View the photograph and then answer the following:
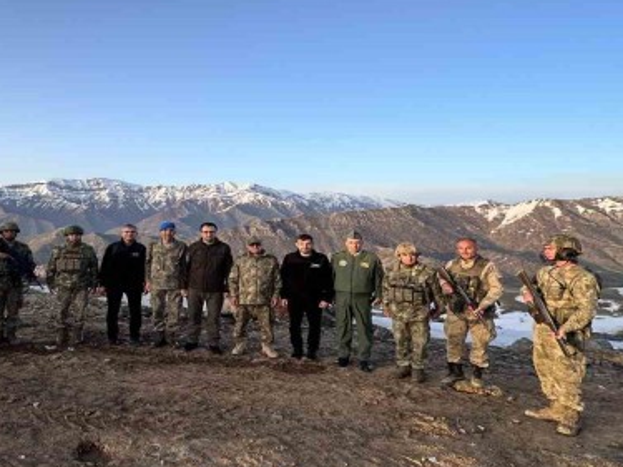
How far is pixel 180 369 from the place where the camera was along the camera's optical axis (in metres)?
9.10

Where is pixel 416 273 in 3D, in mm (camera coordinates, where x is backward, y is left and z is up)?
(-9577, -1632, -670)

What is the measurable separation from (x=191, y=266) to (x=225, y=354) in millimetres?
1910

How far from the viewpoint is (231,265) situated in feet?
35.8

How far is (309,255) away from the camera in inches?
434

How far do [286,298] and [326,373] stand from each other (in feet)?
5.79

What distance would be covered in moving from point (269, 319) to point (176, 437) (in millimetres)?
4743

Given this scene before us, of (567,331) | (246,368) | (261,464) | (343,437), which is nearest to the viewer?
(261,464)

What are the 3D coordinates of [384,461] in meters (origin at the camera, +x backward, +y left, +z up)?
(-6.13, -0.68, -2.44)

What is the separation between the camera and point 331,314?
815 inches

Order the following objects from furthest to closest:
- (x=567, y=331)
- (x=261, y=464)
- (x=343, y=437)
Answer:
(x=567, y=331)
(x=343, y=437)
(x=261, y=464)

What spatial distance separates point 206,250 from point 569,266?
20.2ft

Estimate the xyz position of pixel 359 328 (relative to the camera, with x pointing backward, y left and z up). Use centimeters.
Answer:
(-1044, -77, -178)

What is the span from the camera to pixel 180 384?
8.17m

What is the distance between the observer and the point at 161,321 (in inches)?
429

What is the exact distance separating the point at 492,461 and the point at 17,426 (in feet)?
17.6

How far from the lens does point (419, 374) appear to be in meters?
9.80

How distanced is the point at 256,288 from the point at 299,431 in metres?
4.09

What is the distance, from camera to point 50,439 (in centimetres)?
552

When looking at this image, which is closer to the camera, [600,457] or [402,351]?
[600,457]

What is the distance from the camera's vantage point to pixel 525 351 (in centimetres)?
1797

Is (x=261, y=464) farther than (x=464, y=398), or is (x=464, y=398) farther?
(x=464, y=398)

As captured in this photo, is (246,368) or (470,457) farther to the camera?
(246,368)
